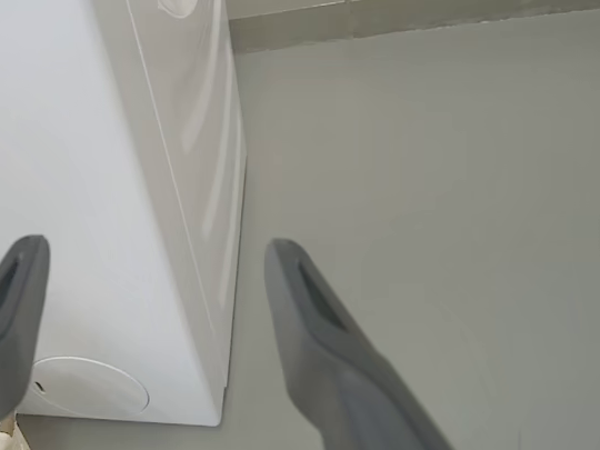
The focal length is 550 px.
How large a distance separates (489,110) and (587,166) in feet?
0.477

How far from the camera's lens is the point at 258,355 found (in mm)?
559

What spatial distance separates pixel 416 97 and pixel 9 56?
70.0cm

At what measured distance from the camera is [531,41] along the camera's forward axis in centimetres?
94.3

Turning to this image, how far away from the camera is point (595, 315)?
1.905 ft

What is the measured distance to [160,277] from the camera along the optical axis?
0.346 metres

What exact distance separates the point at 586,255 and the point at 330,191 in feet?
0.851

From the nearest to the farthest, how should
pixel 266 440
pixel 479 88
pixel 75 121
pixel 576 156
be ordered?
1. pixel 75 121
2. pixel 266 440
3. pixel 576 156
4. pixel 479 88

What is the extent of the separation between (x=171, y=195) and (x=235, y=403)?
0.255 meters

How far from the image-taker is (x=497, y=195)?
27.62 inches

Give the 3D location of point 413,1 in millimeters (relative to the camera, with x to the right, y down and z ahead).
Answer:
(186, -372, 968)

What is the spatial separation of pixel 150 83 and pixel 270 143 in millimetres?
503

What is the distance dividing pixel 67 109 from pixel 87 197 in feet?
0.198

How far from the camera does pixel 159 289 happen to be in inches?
13.96

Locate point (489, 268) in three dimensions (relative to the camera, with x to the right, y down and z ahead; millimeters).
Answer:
(180, 41, 627)

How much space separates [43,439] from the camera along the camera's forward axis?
49.5 cm

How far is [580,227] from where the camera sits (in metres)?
0.659

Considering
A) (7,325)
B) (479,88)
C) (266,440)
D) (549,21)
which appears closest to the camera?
(7,325)

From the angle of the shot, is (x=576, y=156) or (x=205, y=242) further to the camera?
(x=576, y=156)

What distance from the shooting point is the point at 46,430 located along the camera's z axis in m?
0.499

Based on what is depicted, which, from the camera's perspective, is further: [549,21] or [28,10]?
[549,21]

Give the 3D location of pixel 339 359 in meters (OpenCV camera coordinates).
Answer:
(0.005, 0.019, 0.087)

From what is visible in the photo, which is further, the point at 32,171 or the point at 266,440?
the point at 266,440
